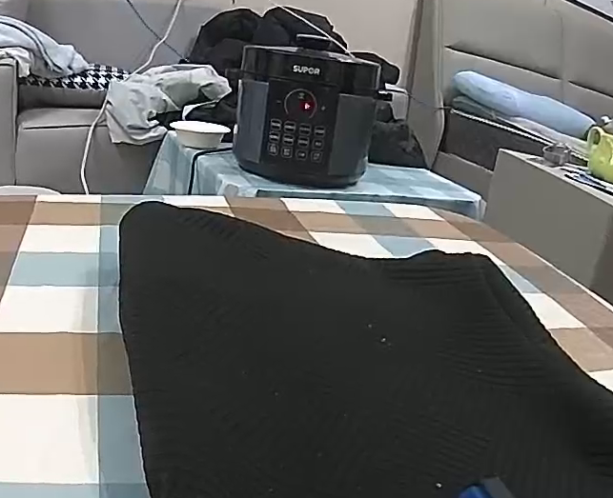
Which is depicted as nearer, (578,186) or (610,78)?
(578,186)

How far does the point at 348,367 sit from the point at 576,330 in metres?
0.248

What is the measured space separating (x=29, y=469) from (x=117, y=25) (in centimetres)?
227.9

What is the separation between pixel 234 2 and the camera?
2.350 meters

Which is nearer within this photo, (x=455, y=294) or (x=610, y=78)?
(x=455, y=294)

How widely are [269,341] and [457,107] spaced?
2616mm

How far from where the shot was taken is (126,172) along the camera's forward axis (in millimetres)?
1540

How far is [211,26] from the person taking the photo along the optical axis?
7.001 ft

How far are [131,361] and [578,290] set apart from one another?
43.5 cm

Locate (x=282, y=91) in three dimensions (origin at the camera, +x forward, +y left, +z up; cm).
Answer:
(101.6, 3.7, 28.0)

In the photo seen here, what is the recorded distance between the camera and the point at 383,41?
105.22 inches

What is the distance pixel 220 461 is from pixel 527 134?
2.288 meters

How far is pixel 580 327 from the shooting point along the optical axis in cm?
44.8

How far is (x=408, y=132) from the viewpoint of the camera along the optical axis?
150.4 centimetres

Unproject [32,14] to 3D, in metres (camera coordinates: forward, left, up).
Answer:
(1.997, 1.031, 0.956)

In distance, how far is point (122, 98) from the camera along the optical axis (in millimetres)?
1494

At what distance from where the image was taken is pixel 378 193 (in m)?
1.132

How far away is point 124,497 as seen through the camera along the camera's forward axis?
0.211 metres

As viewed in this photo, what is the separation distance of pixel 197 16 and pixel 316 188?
1566 mm

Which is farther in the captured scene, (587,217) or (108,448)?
(587,217)

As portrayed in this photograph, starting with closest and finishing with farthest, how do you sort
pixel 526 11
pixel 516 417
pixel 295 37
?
pixel 516 417 → pixel 295 37 → pixel 526 11

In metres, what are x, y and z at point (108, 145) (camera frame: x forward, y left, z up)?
(1.514, 0.530, 0.291)

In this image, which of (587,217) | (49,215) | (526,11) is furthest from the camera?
(526,11)
